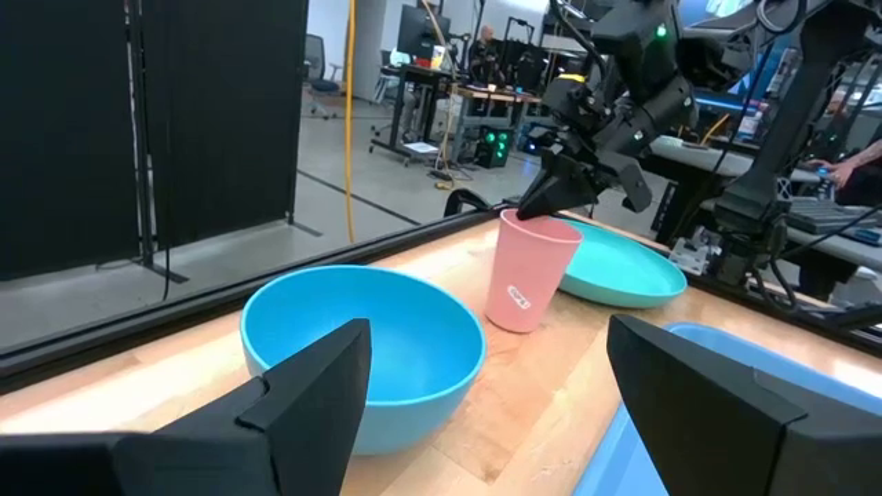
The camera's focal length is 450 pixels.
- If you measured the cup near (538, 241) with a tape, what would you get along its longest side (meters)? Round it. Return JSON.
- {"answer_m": 0.12}
